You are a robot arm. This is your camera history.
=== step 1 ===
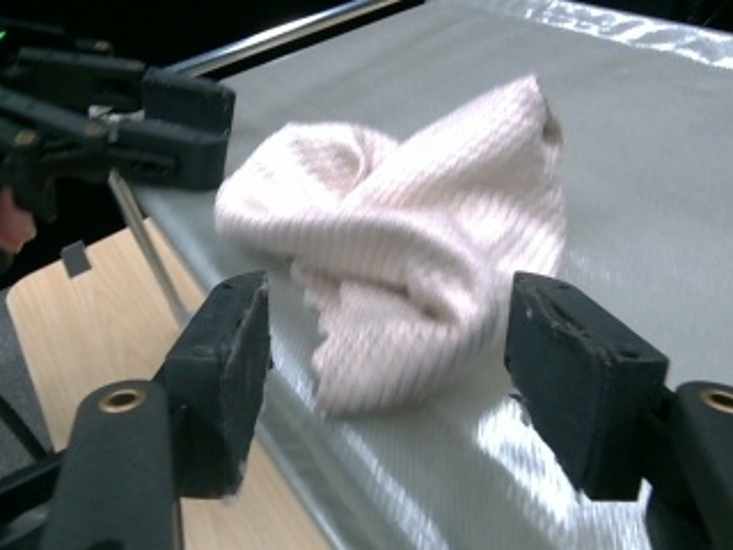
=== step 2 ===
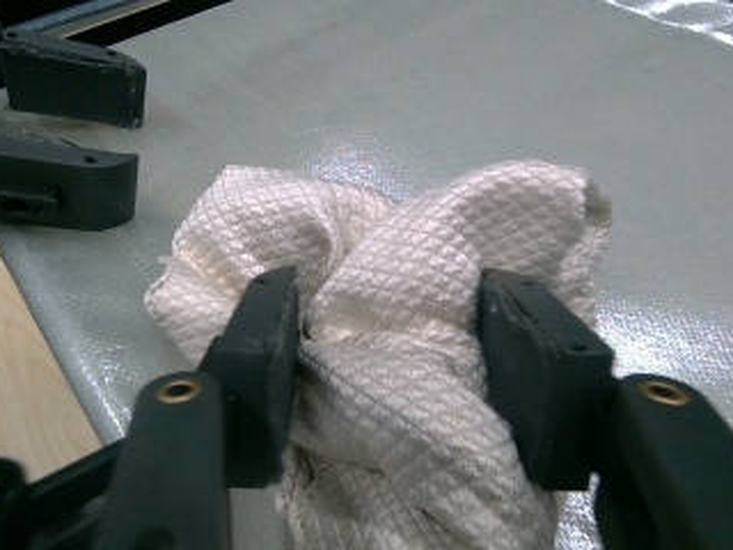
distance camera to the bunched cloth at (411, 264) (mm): 94
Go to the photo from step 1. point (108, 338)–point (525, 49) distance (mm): 370
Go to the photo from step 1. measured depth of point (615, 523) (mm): 101
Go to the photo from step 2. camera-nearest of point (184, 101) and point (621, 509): point (621, 509)
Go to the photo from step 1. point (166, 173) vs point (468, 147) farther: point (166, 173)
